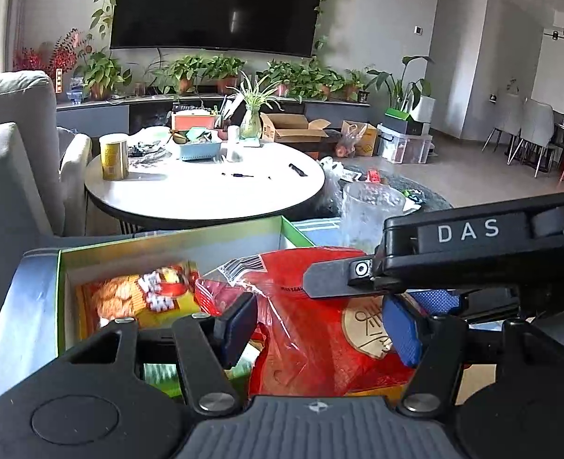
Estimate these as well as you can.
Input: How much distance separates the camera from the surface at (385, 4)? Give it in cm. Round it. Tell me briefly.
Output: The distance between the lens and the surface at (385, 4) is 265 cm.
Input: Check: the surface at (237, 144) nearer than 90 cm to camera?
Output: no
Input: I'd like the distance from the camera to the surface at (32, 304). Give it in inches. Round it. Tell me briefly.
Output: The surface at (32, 304) appears at a camera distance of 13 in.
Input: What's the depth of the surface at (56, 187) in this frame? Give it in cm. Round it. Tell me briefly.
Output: The range from the camera to the surface at (56, 187) is 58 cm.
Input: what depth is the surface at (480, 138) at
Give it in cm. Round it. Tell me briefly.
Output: The surface at (480, 138) is at a depth of 403 cm.
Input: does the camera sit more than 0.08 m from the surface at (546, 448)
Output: no
